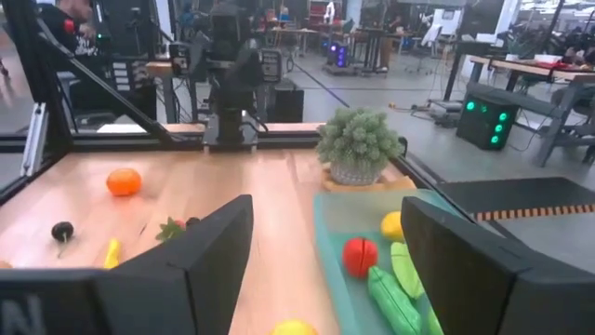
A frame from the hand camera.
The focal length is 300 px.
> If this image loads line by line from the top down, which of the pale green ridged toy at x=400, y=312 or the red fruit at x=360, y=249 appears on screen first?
the red fruit
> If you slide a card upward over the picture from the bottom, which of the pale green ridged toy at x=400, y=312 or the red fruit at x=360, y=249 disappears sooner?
the pale green ridged toy
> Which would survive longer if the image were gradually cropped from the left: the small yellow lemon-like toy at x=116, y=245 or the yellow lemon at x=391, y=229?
the yellow lemon
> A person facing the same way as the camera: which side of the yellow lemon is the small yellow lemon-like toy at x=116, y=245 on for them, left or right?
left
